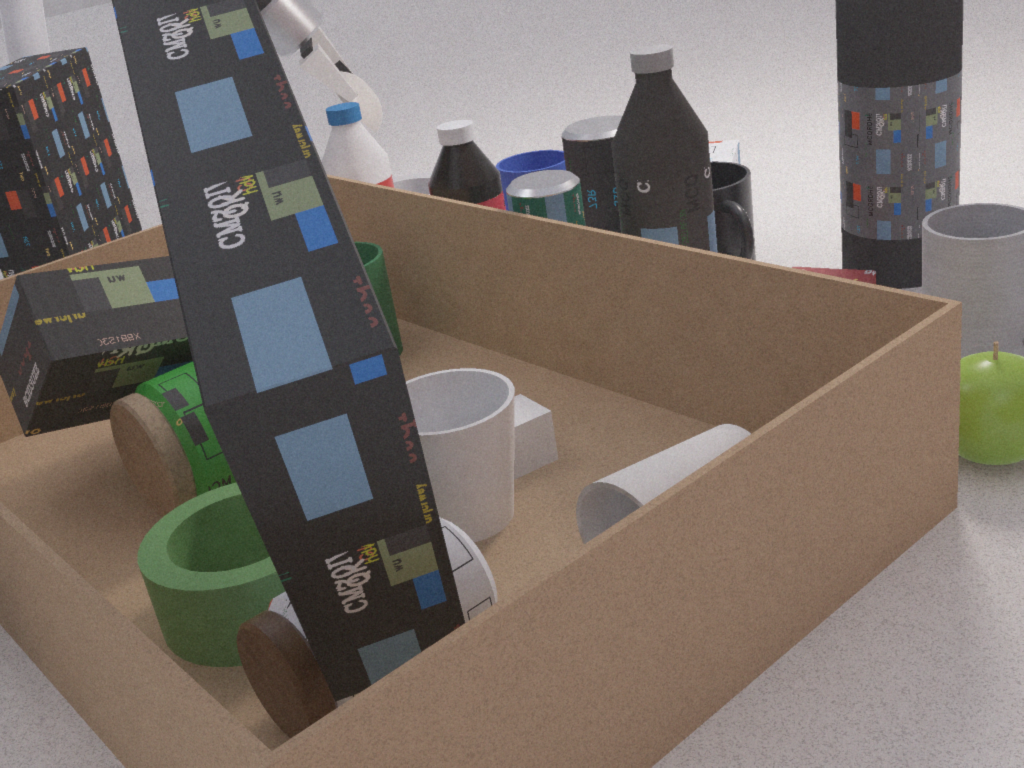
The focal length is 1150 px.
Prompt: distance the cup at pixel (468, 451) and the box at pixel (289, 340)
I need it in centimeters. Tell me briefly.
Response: Around 27.3cm.

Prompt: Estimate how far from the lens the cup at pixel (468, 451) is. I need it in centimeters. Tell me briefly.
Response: Around 61.9cm.

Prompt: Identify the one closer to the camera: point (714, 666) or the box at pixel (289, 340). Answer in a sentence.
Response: The box at pixel (289, 340) is closest.

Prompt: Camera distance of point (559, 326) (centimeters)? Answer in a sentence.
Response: The depth is 81.3cm.

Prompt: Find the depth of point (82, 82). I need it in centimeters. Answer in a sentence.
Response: I'd say 107.6cm.

